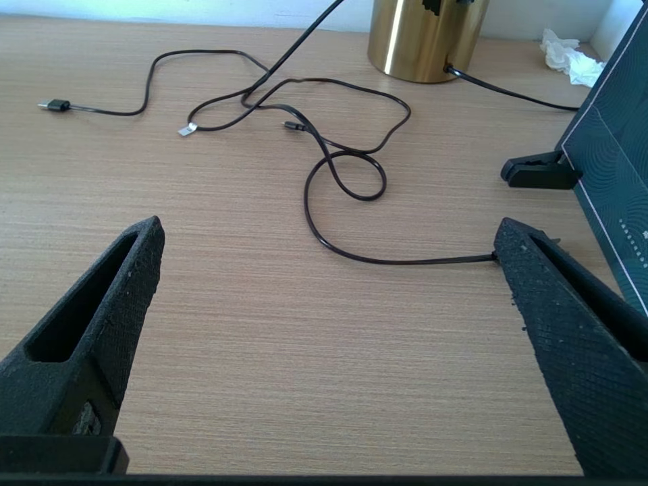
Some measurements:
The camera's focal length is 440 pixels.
<question>Which is closer: point <610, 442>, point <499, 328>?</question>
<answer>point <610, 442></answer>
<question>What is the distance between the camera and point <546, 59>?</question>
<answer>0.535 metres</answer>
<question>how about point <452, 237>, is it farther than 0.2 metres from the camera</question>
<answer>yes</answer>
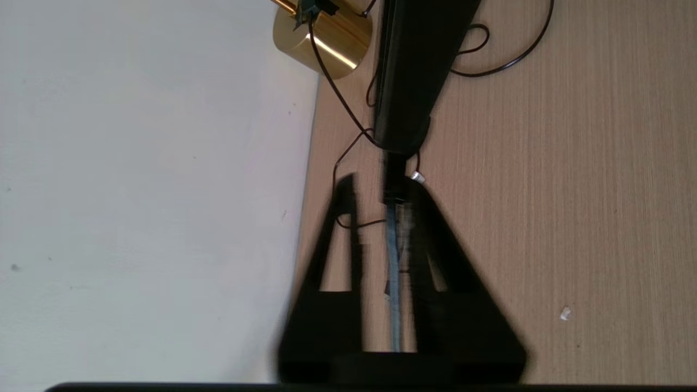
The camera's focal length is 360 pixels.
<question>What is the distance between the camera and point <401, 181>?</question>
<answer>0.119 metres</answer>
